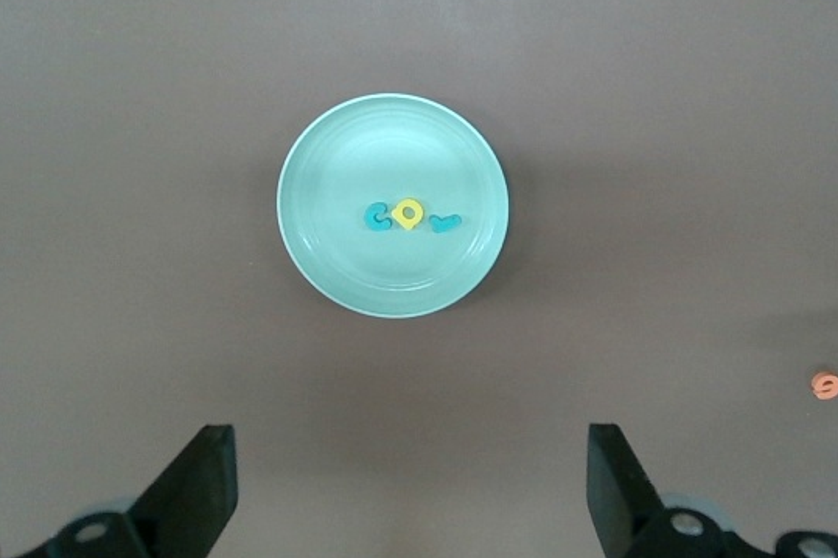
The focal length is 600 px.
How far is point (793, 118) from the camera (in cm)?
52.3
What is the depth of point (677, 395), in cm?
58.5
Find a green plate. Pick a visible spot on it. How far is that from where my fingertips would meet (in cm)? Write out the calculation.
Where the fingertips would meet: pixel (413, 438), depth ~ 16.4 cm
Green plate: pixel (386, 258), depth ~ 54.5 cm
Ahead = object depth - fingertip depth = 54.5 - 16.4 = 38.1 cm
Right of the fingertips ~ -4.8 cm
Down from the fingertips ~ -1.9 cm
Distance = sqrt(ahead**2 + right**2 + down**2) = sqrt(38.1**2 + (-4.8)**2 + (-1.9)**2) = 38.4 cm
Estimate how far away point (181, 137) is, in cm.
52.7
